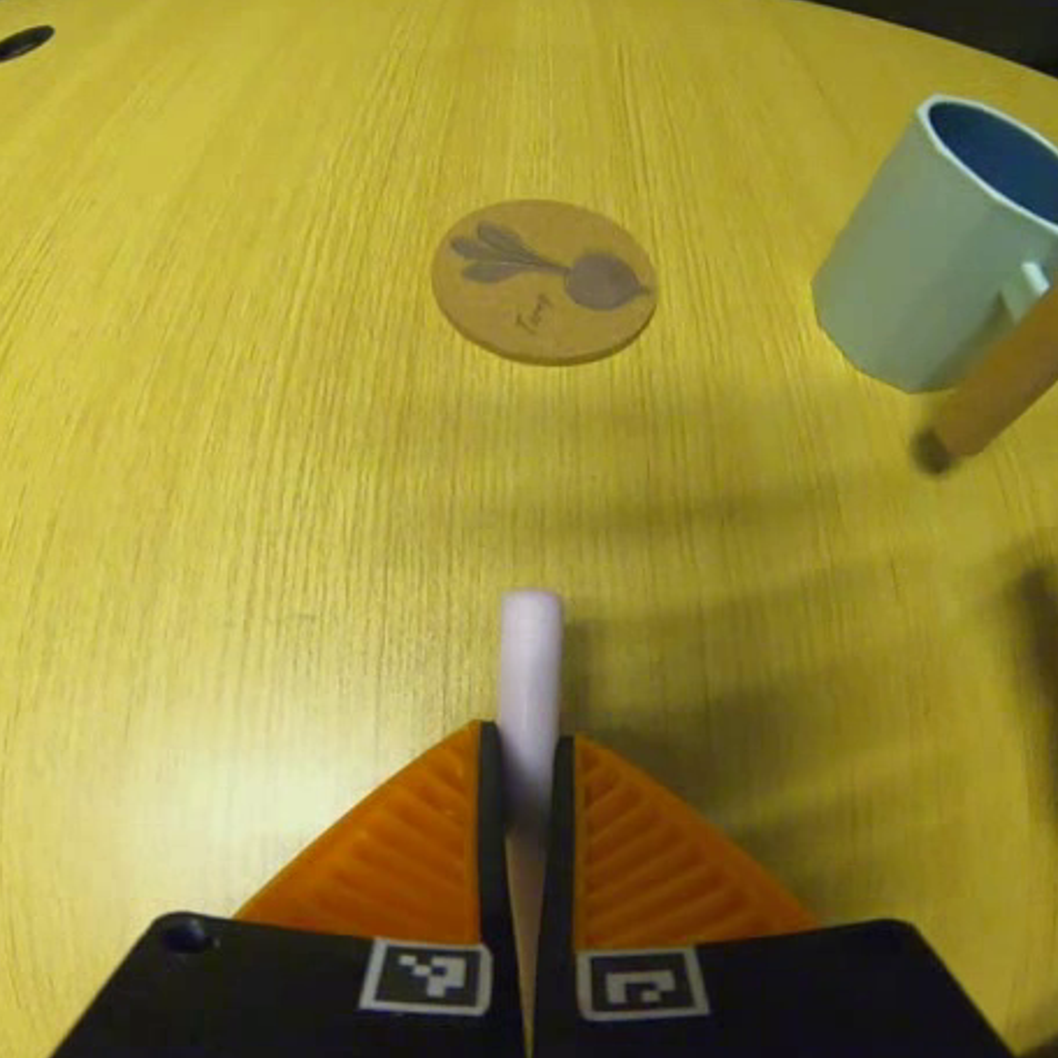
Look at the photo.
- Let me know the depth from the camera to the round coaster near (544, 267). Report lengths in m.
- 0.230 m
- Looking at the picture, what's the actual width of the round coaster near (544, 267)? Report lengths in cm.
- 6.9 cm
